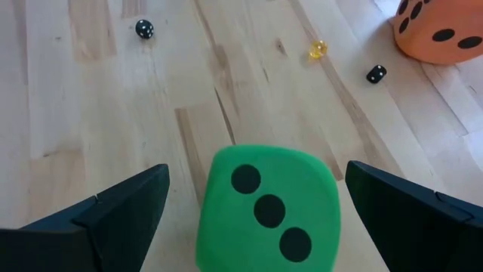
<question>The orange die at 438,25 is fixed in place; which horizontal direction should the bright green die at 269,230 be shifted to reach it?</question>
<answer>right</answer>
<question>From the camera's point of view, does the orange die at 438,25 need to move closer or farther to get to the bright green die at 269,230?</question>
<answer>closer</answer>
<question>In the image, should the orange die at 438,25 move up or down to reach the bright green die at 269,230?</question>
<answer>down</answer>
